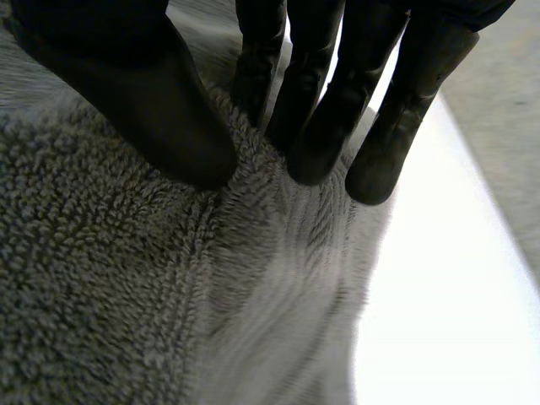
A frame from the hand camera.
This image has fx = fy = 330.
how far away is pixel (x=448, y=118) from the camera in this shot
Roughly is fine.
Roughly 0.62 m from the viewpoint.

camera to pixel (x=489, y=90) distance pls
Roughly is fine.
Maybe 0.60 m.

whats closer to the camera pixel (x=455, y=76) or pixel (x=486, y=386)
Looks like pixel (x=486, y=386).

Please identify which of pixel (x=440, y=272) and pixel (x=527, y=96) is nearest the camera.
It looks like pixel (x=440, y=272) is nearer.

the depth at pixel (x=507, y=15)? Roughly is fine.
Close to 0.60 m.

